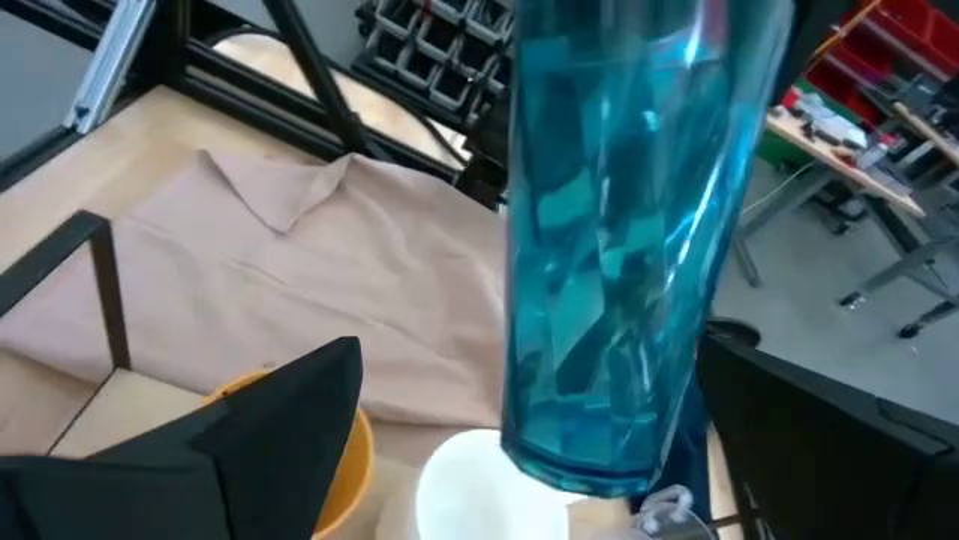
pre-approach end effector alignment for the white mug at column 495, row 488 (centimeters; positive means right and down): [-0.3, 13.9]
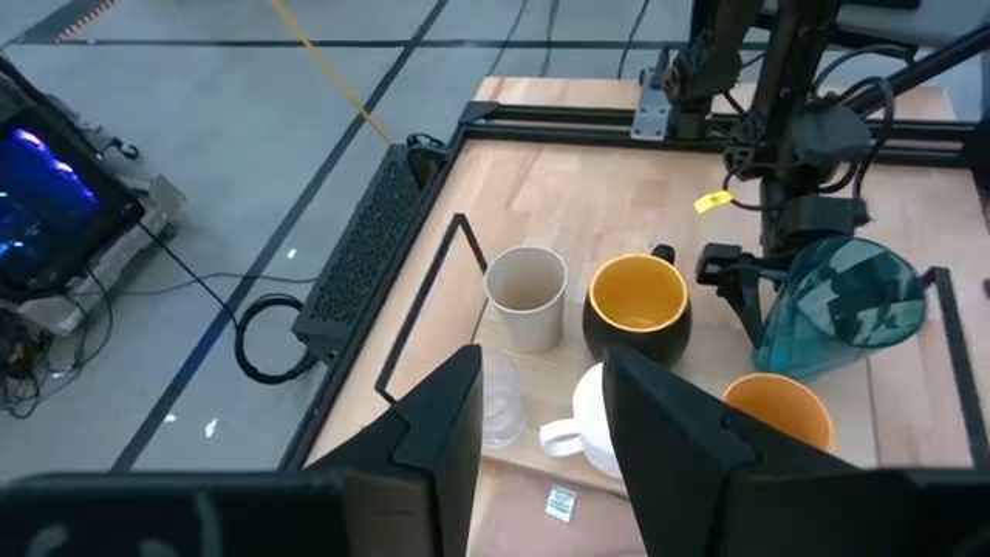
pre-approach end effector alignment for the small white tag at column 560, row 500 (centimeters; use signs: + is right and down): [5.2, 32.6]
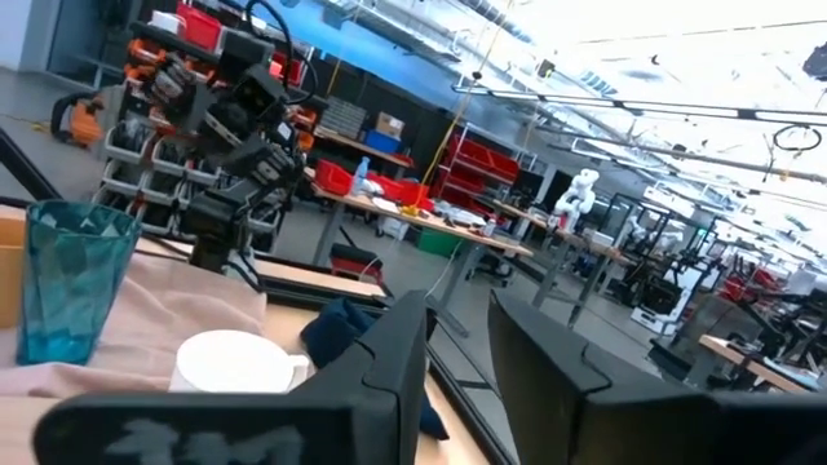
pre-approach end effector alignment for the white mug at column 231, row 364 (centimeters; positive means right and down): [-14.8, 14.4]
